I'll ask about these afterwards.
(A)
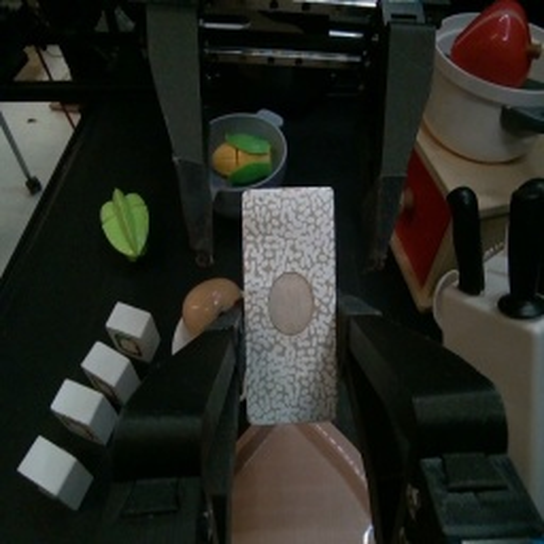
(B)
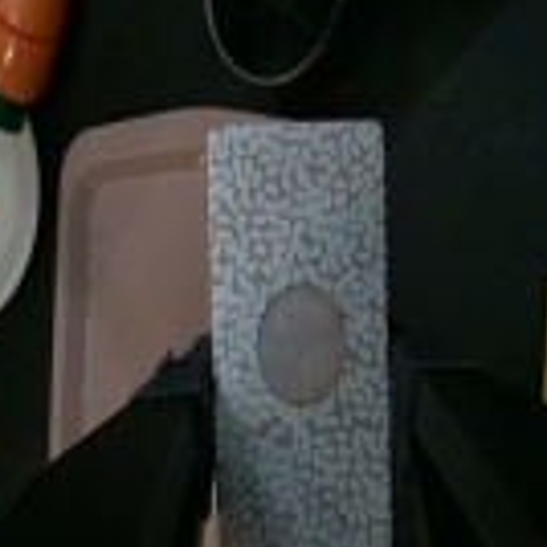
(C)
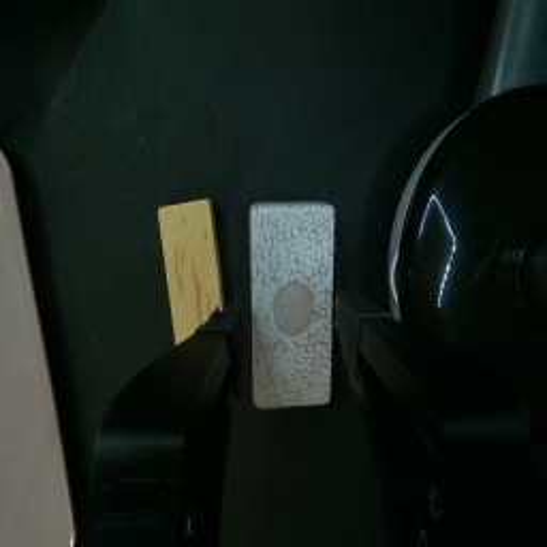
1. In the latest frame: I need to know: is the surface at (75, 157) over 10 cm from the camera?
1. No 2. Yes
2
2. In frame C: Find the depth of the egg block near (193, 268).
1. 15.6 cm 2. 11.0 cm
1
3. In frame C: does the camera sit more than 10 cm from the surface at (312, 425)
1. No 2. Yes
2
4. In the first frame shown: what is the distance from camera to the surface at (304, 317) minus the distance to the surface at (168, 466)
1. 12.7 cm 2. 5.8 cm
2
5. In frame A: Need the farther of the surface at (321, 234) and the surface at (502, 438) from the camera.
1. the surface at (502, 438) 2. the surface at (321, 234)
2
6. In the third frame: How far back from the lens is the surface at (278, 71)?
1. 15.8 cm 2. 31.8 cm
1
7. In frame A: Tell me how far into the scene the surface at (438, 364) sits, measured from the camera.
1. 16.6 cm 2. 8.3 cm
2
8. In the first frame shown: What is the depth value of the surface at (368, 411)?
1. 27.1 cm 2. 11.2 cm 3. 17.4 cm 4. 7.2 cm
2
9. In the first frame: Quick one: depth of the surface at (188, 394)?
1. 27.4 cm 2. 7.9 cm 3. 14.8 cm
2
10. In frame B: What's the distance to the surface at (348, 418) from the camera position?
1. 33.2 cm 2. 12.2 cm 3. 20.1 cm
2
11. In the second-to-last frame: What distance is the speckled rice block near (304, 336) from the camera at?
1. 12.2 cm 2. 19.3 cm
1
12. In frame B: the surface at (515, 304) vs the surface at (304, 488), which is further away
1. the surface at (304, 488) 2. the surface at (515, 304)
2
